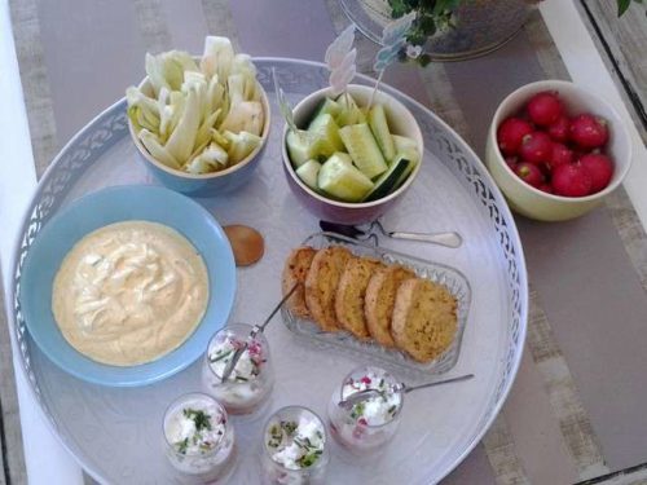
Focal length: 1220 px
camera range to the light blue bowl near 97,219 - 110.1 centimeters
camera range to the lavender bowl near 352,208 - 106.9 centimeters
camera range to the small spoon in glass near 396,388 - 102.6 centimeters
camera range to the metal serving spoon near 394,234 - 112.9 centimeters
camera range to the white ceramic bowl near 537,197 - 111.7 centimeters
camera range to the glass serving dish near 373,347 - 107.6 centimeters
